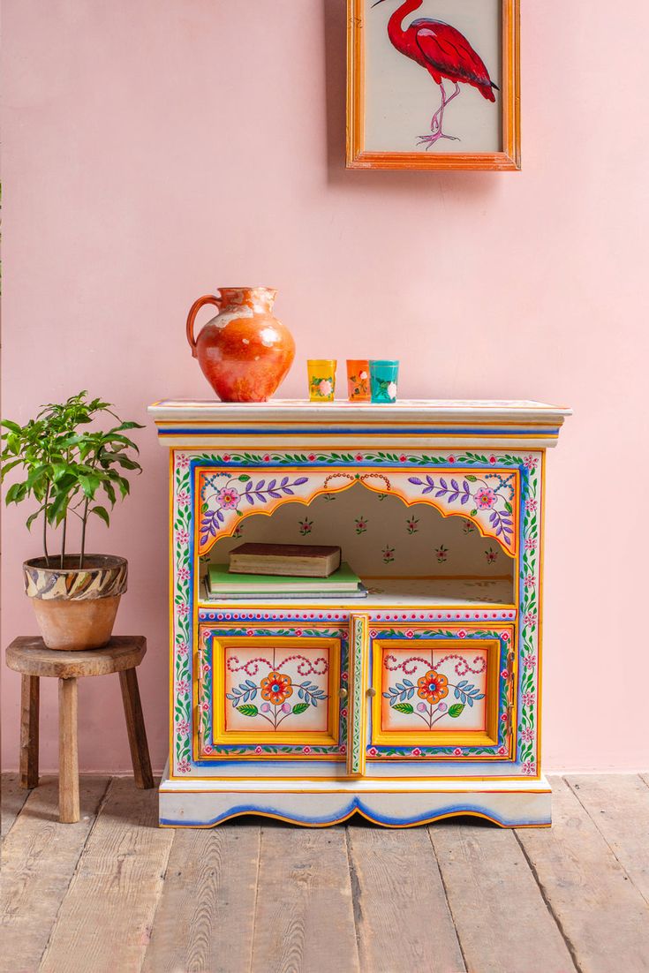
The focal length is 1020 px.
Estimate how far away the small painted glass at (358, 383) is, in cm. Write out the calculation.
Edges: (357, 359), (359, 402)
Real span ~ 10.4 cm
Span in the image = sqrt((359 - 357)**2 + (402 - 359)**2) = 43 px
Distance = focal length * real span / span in the image = 1020 * 10.4 / 43 = 246.7 cm
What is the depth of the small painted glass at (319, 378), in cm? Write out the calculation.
Edges: (321, 359), (321, 402)
Real span ~ 10.3 cm
Span in the image = 402 - 359 = 43 px
Distance = focal length * real span / span in the image = 1020 * 10.3 / 43 = 244.3 cm
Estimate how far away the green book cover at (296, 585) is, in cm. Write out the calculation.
Edges: (206, 582), (360, 581)
Real span ~ 36.0 cm
Span in the image = sqrt((360 - 206)**2 + (582 - 581)**2) = 154 px
Distance = focal length * real span / span in the image = 1020 * 36.0 / 154 = 238.4 cm
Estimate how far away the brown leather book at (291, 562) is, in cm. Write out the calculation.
Edges: (228, 558), (341, 562)
Real span ~ 26.8 cm
Span in the image = sqrt((341 - 228)**2 + (562 - 558)**2) = 113 px
Distance = focal length * real span / span in the image = 1020 * 26.8 / 113 = 241.9 cm
